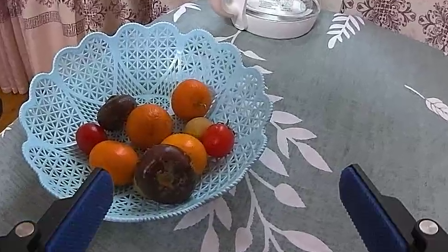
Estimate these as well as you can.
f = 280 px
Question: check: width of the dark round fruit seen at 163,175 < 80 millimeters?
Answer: yes

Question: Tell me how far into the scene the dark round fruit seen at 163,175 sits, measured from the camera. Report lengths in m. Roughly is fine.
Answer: about 0.18 meters

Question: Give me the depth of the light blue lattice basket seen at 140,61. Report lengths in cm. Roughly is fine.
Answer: about 31 centimeters

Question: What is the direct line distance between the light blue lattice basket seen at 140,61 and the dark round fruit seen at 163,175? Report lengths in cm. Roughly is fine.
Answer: about 16 centimeters

